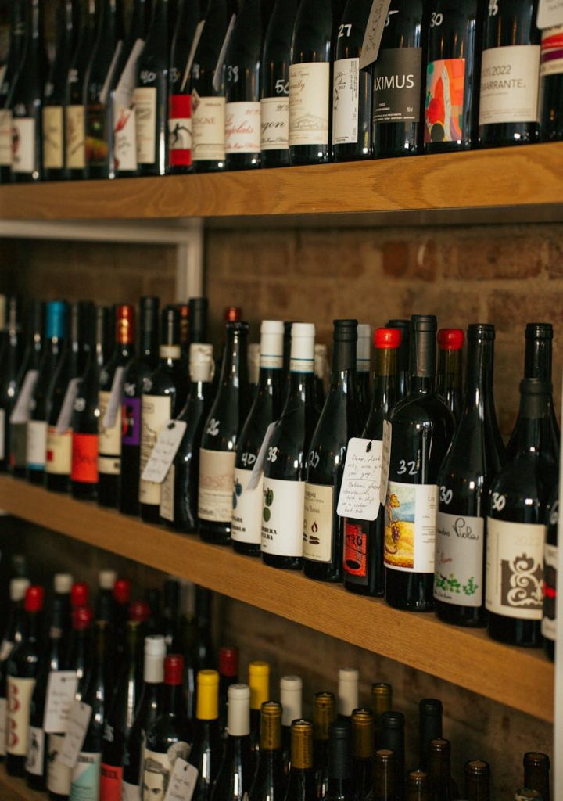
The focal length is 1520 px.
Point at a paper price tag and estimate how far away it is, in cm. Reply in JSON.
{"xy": [74, 733], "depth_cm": 197.4}
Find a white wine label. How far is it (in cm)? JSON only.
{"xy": [148, 440], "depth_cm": 181.9}
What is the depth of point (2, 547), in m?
2.552
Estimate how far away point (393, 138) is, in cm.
148.0
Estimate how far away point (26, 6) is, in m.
2.258
